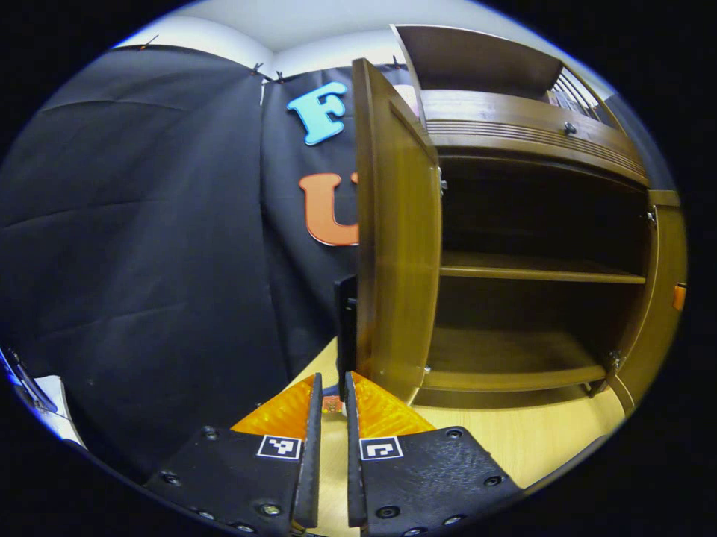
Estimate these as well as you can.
### What is the distance between the camera and pixel (204,306)?
(a) 58.7 centimetres (b) 22.8 centimetres (c) 36.6 centimetres
a

### Looking at this photo, what's the depth of pixel (218,406)?
(a) 123.9 centimetres (b) 59.2 centimetres
b

### dist pixel (195,311) to pixel (343,198)?
(a) 129.7 centimetres (b) 271.6 centimetres (c) 568.6 centimetres (d) 61.9 centimetres
d

### Could you tell me how far apart pixel (247,138) and pixel (218,406) really are?
(a) 49.6 centimetres (b) 22.9 centimetres (c) 107.5 centimetres (d) 10.5 centimetres
c

### Pixel (247,138) vs pixel (160,235): is the first one nearer the camera?
(a) No (b) Yes
a

